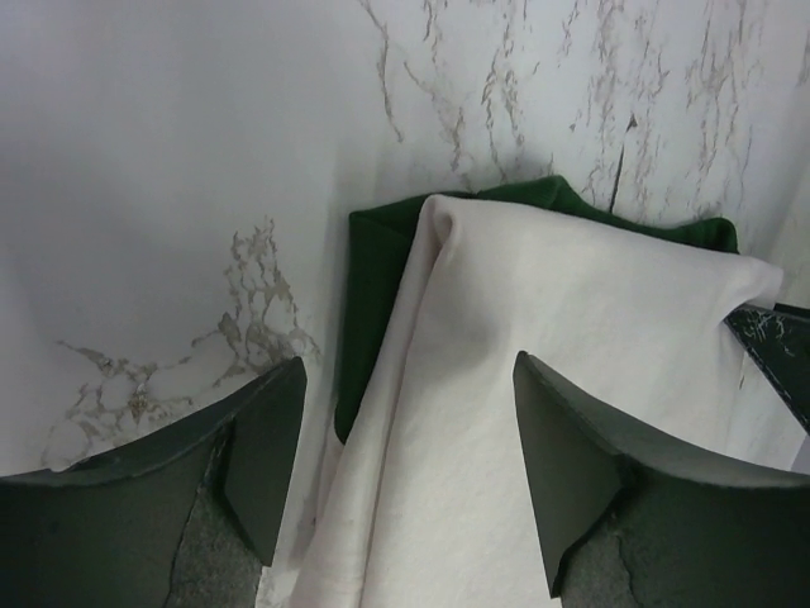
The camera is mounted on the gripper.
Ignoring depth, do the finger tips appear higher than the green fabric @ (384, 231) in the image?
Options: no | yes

no

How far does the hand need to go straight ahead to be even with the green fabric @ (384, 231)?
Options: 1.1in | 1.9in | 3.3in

1.1in

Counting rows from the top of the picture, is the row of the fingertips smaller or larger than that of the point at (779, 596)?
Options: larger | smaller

smaller

